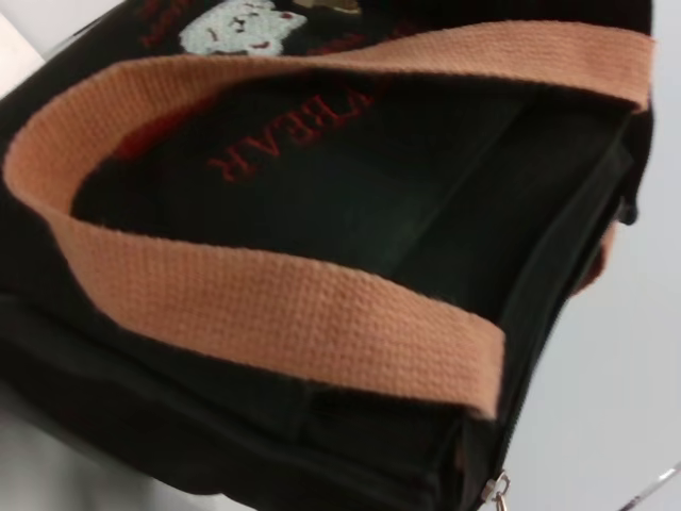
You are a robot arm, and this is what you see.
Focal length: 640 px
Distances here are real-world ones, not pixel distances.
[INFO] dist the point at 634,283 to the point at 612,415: 11.5 centimetres.
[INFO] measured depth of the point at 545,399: 55.3 centimetres.
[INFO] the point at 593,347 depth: 55.3 centimetres.
